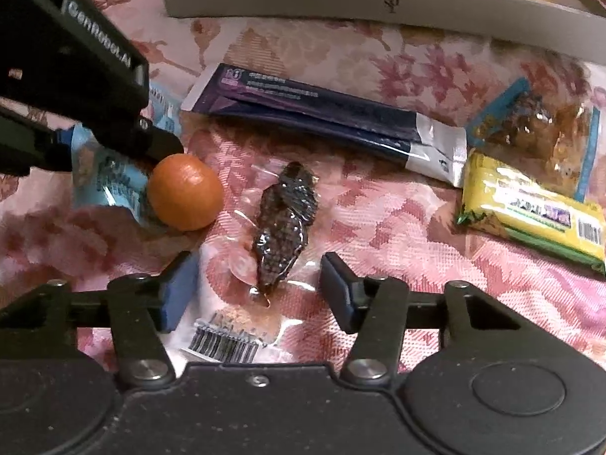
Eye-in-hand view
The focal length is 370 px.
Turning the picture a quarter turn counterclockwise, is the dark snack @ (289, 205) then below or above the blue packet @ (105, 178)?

above

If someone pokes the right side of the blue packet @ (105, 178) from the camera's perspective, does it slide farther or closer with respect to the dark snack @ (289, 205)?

farther

